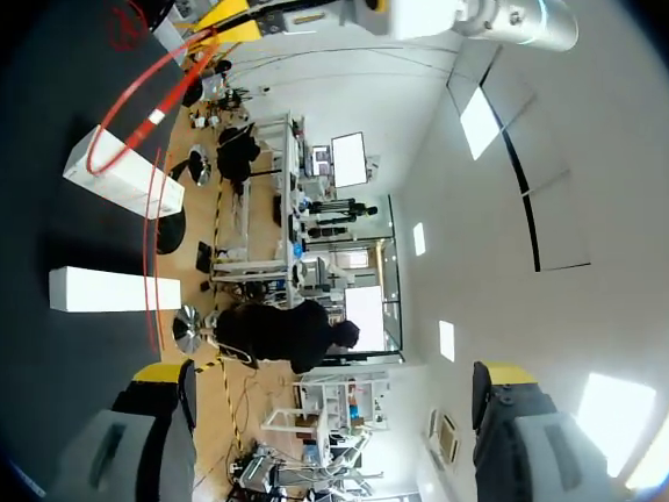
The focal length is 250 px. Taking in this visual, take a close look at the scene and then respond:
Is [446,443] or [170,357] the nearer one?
[170,357]

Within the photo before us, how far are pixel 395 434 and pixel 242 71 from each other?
6.465 metres

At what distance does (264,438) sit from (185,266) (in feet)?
7.760

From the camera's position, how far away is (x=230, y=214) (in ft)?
8.022

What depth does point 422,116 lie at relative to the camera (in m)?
3.122

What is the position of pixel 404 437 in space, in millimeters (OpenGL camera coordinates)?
(1478, -3887, -3877)

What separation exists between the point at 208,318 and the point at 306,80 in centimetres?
272.2

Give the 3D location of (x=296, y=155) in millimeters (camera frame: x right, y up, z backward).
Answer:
(-371, 947, -2272)

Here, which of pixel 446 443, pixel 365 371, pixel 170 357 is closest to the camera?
pixel 170 357

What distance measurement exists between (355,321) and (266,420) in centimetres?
189.4

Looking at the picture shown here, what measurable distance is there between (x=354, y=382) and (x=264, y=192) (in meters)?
3.605

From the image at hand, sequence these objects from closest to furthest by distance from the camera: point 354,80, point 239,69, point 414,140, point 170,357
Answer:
1. point 170,357
2. point 239,69
3. point 354,80
4. point 414,140

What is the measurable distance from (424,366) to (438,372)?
0.694m

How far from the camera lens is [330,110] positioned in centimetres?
301.3

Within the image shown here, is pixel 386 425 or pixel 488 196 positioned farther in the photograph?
pixel 386 425

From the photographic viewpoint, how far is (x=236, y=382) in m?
2.081

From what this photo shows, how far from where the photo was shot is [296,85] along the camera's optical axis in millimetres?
2426

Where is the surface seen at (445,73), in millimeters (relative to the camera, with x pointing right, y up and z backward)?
(1340, 2169, -2174)

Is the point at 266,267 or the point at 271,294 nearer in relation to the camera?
the point at 266,267

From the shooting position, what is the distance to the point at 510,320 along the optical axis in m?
1.745

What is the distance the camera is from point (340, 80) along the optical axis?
241.1cm

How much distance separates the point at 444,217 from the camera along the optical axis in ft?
11.152

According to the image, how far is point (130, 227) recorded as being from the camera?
0.408 meters
